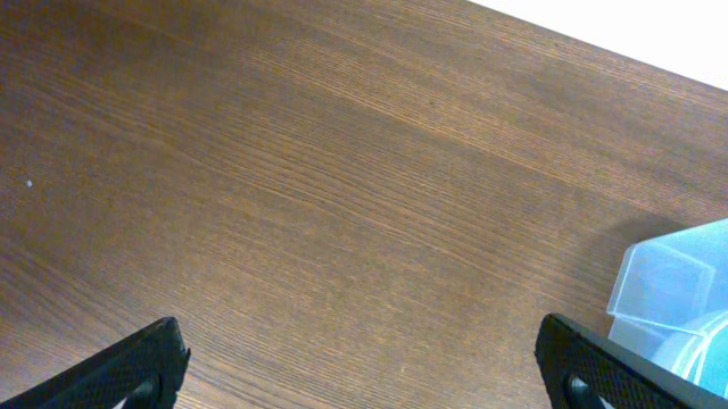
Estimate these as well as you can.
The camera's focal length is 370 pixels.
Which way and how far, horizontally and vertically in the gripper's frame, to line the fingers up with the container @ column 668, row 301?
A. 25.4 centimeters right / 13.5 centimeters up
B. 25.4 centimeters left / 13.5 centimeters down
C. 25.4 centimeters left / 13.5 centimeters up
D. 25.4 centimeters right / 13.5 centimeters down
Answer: D
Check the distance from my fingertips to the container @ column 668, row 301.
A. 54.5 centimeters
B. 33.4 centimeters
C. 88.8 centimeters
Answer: B
